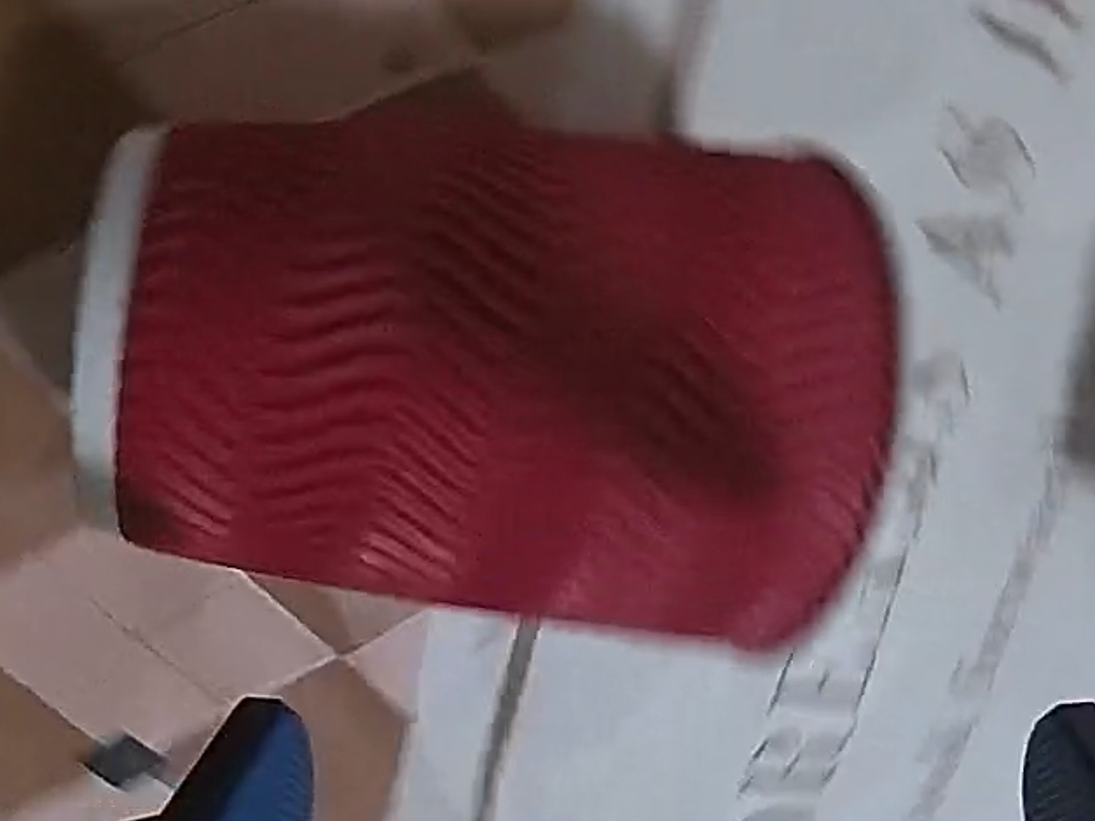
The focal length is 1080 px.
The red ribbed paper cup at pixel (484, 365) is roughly 6.7 centimeters across.
